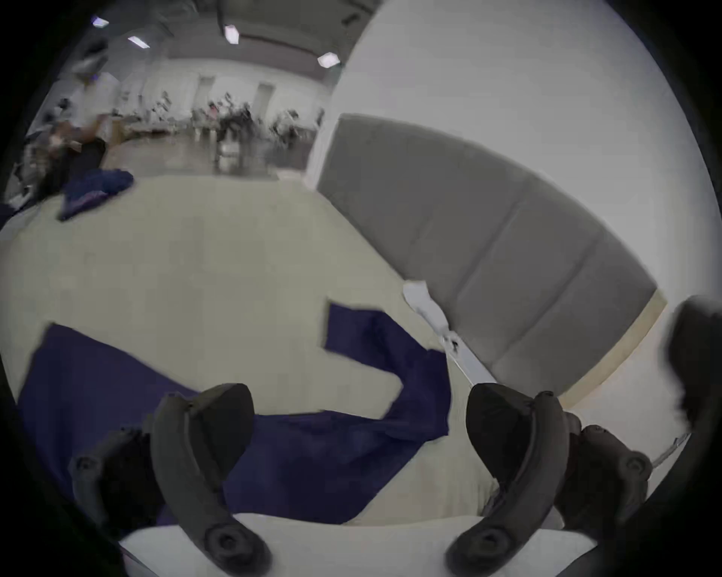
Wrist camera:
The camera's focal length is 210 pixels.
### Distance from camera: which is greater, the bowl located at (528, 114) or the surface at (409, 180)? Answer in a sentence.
I don't see a bowl.

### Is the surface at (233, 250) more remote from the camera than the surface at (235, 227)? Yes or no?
no

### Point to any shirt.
(312, 449)

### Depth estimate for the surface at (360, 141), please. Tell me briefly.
About 63.7 centimetres.

